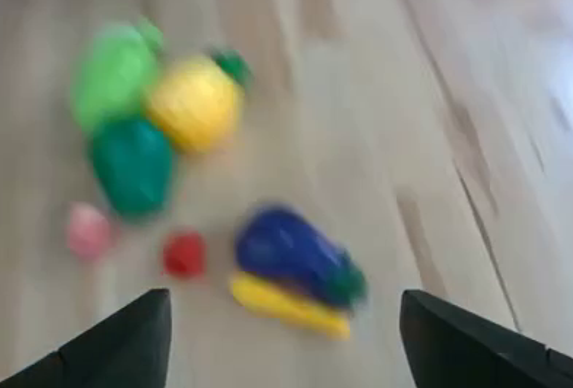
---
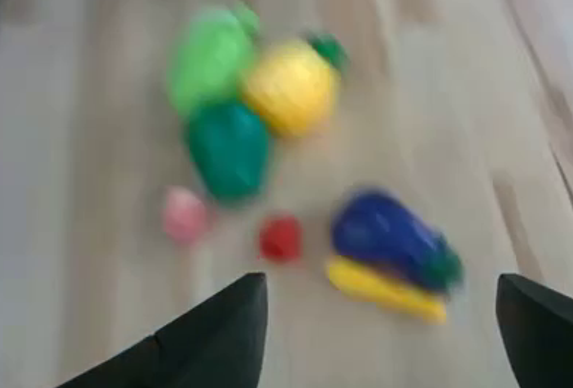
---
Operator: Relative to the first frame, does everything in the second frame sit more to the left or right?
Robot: right
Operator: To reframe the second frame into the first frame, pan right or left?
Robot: right
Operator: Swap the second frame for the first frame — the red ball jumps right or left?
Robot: left
